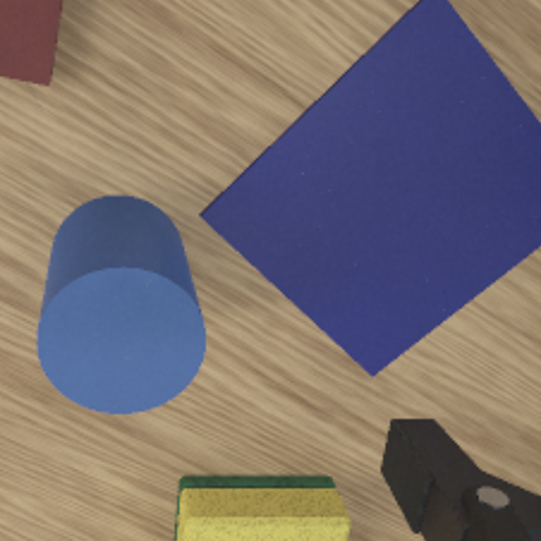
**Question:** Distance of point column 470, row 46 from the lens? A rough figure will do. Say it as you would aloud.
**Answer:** two hundred eleven millimetres

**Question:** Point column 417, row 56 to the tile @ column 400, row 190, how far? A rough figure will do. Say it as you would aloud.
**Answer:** thirty-nine millimetres

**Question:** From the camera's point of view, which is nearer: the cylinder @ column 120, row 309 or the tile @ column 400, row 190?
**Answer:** the cylinder

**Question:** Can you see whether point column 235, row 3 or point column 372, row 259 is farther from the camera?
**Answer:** point column 372, row 259

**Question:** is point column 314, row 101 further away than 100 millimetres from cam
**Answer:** yes

